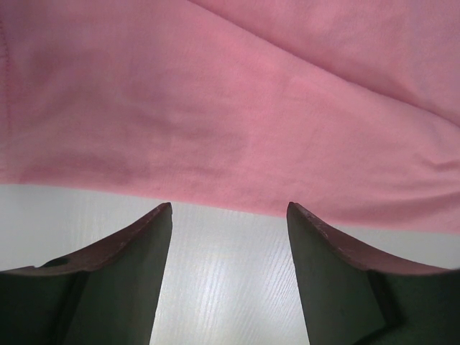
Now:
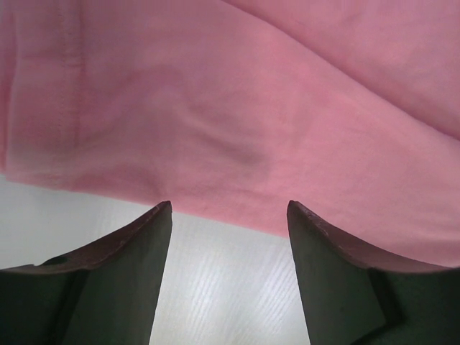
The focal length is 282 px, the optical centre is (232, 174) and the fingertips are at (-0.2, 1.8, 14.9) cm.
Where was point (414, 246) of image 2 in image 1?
[373, 209]
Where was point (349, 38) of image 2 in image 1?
[269, 8]
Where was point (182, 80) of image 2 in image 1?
[116, 64]
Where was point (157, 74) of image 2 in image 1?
[89, 60]
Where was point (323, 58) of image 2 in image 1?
[249, 31]
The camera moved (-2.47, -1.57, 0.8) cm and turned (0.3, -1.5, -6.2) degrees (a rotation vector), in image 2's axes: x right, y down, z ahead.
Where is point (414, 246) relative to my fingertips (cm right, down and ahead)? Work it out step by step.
In image 1: (373, 209)
Lens distortion: small
Without the rotation = (373, 209) rotated by (-0.3, 1.5, 6.2) degrees = (378, 227)
Disparity in x = 378 - 414 = -36 px
Pixels from centre = 378 - 232 = 146 px
Depth = (focal length · move right - pixels from centre · move ahead) / disparity = (282 · (-2.47) - 146 · 0.8) / (-36) = (-696.54 - 116.8) / (-36) = -813.34 / (-36) = 22.6 cm
Right of the camera ≈ 14.8 cm
Down from the camera ≈ 5.9 cm
Offset = (right, down, depth) - fingertips = (14.8, 5.9, 22.6) - (-0.2, 1.8, 14.9) = (15.0, 4.1, 7.7) cm
Would the fingertips close on that exact spot? no
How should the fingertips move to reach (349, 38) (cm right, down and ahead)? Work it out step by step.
In image 1: (269, 8)
Lens distortion: small
Without the rotation = (269, 8) rotated by (-0.3, 1.5, 6.2) degrees = (294, 15)
Disparity in x = 294 - 349 = -55 px
Pixels from centre = 294 - 232 = 62 px
Depth = (focal length · move right - pixels from centre · move ahead) / disparity = (282 · (-2.47) - 62 · 0.8) / (-55) = (-696.54 - 49.6) / (-55) = -746.14 / (-55) = 13.6 cm
Right of the camera ≈ 5.7 cm
Down from the camera ≈ -6.7 cm
Offset = (right, down, depth) - fingertips = (5.7, -6.7, 13.6) - (-0.2, 1.8, 14.9) = (5.9, -8.5, -1.3) cm
Would the fingertips close on that exact spot? no
